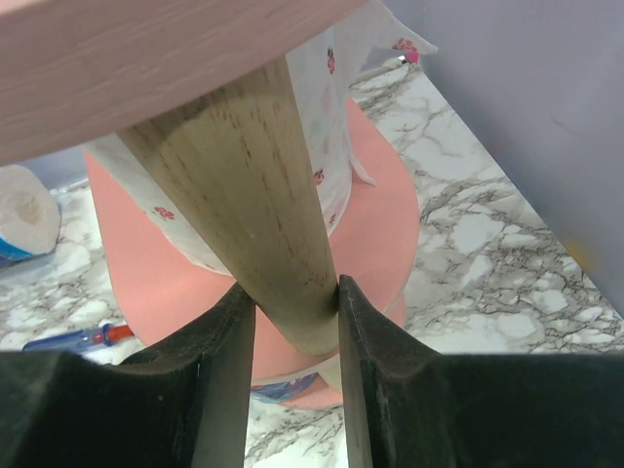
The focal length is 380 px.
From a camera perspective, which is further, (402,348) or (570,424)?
(402,348)

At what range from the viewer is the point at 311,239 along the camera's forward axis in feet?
0.343

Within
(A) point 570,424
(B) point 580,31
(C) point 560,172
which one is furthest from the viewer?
(C) point 560,172

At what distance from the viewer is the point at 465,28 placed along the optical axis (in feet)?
1.476

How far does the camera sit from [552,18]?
13.12 inches

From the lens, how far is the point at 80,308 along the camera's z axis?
1.406ft

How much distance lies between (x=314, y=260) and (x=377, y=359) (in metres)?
0.045

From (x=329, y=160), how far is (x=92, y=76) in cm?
12.0

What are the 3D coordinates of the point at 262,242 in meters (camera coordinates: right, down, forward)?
(-0.012, 0.001, 0.092)

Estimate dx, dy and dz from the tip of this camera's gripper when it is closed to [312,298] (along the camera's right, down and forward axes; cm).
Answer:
(0.5, 0.1, -2.1)

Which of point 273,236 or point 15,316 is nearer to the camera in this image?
point 273,236

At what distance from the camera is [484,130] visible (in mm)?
487

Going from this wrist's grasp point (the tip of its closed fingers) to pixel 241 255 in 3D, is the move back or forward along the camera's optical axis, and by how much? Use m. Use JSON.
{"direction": "back", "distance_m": 0.053}

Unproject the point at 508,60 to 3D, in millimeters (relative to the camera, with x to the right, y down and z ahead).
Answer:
(206, -186, 403)

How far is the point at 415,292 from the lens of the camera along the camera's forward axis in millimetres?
383

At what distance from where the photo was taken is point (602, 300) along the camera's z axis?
35.4 centimetres

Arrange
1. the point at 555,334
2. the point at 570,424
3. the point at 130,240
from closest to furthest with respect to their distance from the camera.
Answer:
the point at 570,424, the point at 130,240, the point at 555,334

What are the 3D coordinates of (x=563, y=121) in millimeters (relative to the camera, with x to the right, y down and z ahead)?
(238, -110, 363)

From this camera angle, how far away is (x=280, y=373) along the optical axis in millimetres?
174

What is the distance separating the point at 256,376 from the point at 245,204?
0.390 feet

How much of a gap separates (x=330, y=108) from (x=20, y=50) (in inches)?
4.35

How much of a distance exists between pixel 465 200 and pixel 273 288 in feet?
1.198

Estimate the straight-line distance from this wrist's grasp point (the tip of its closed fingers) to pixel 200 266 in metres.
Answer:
0.080

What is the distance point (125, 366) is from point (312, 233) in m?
0.054

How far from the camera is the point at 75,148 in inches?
19.54

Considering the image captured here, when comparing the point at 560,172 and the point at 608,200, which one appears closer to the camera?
the point at 608,200

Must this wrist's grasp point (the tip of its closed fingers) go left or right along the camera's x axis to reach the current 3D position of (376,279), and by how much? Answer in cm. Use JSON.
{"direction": "right", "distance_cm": 3.7}
